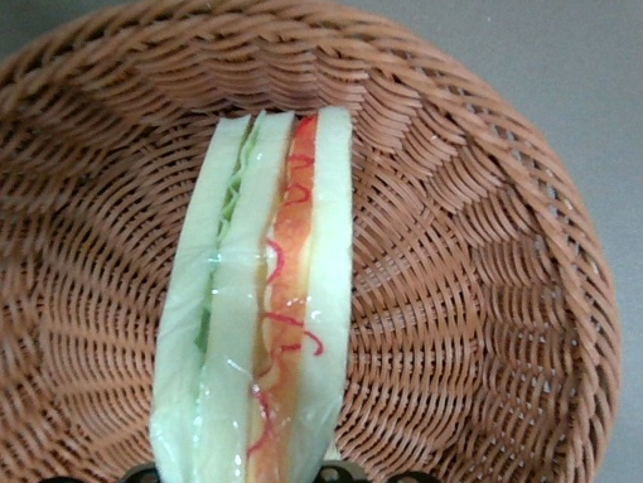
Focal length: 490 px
nearer item, the sandwich at (260, 323) vs the basket at (480, 260) - the sandwich
the spot at pixel (220, 267) camera distance - 0.13m
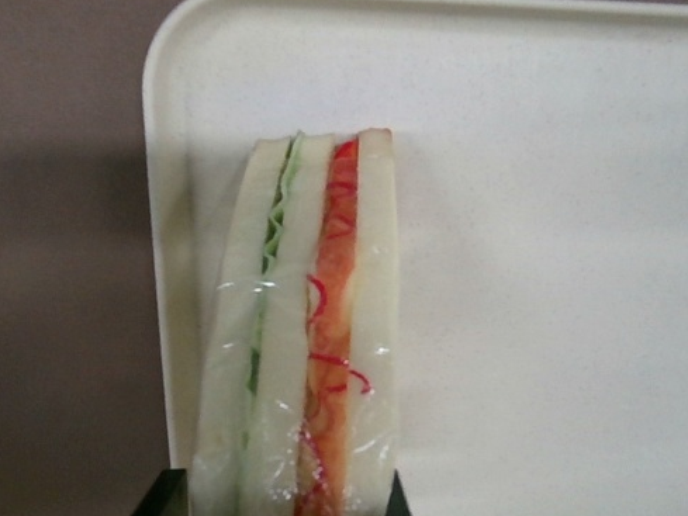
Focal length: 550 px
nearer item, the spot at pixel (502, 440) vs the small triangular white-bread sandwich at (303, 364) - the small triangular white-bread sandwich at (303, 364)
the spot at pixel (684, 315) camera distance - 0.21m
